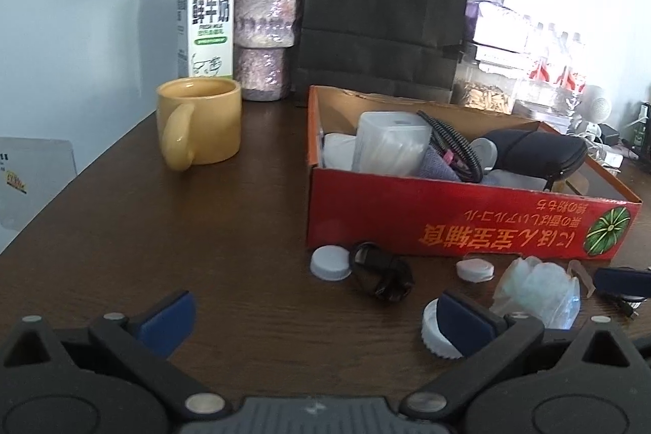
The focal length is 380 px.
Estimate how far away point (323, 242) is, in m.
0.284
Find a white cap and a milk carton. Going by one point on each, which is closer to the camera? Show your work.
White cap: at (329, 260), depth ≈ 26.6 cm
Milk carton: at (205, 0), depth ≈ 47.4 cm
Compare the depths: 26.6 < 47.4
Closer: white cap
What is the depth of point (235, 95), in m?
0.388
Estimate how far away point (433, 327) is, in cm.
21.3
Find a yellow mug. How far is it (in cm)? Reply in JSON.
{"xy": [196, 109], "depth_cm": 35.9}
